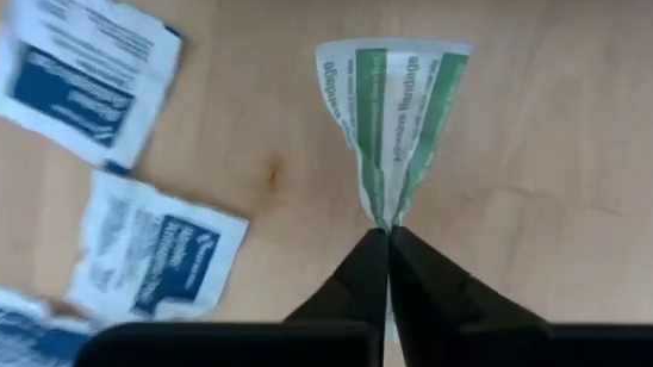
Prompt: distance from camera to the surface at <366, 223>?
Response: approximately 4.7 inches

Prompt: Distance of the surface at <552, 279> from the lens?
Response: approximately 4.7 inches

Prompt: Compute the depth of the surface at <99, 150> in camera coordinates.
Response: approximately 4.7 inches

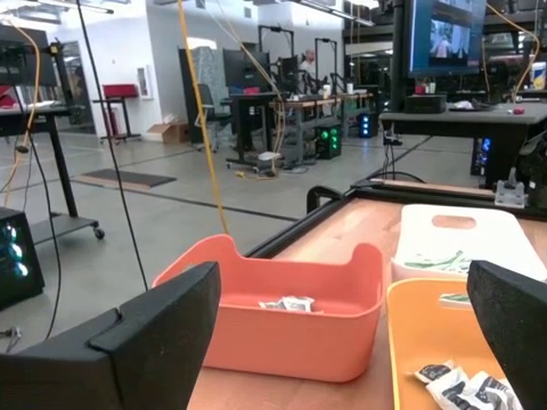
Prompt: distance from camera to the surface at <246, 379>?
Response: approximately 12.6 inches

Prompt: Distance of the surface at <212, 190> from the lens?
Response: approximately 129.7 inches

Prompt: Compute the depth of the surface at <308, 87> in camera coordinates.
Response: approximately 163.7 inches

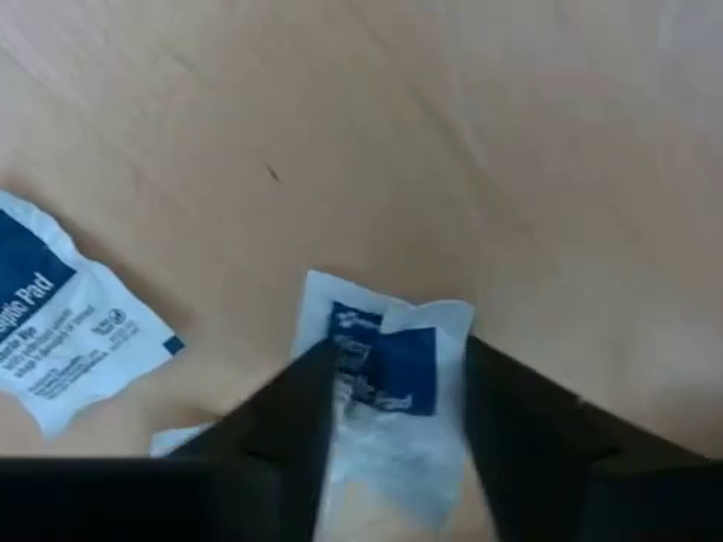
Prompt: distance from camera to the surface at <228, 322>?
Response: approximately 3.8 inches

Prompt: Distance of the surface at <88, 380> from the lens?
Response: approximately 4.1 inches

Prompt: Compute the depth of the surface at <285, 213> in camera coordinates.
Response: approximately 3.4 inches

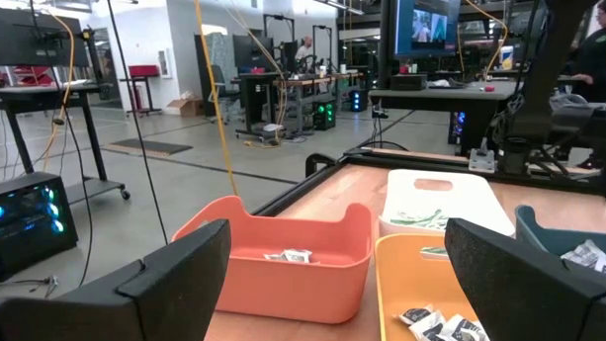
Prompt: distance from camera to the surface at <7, 101>?
Response: approximately 73.5 inches

Prompt: Distance of the surface at <449, 88> from the lens?
Response: approximately 44.0 inches

Prompt: Compute the depth of the surface at <239, 306> in camera coordinates.
Response: approximately 12.6 inches

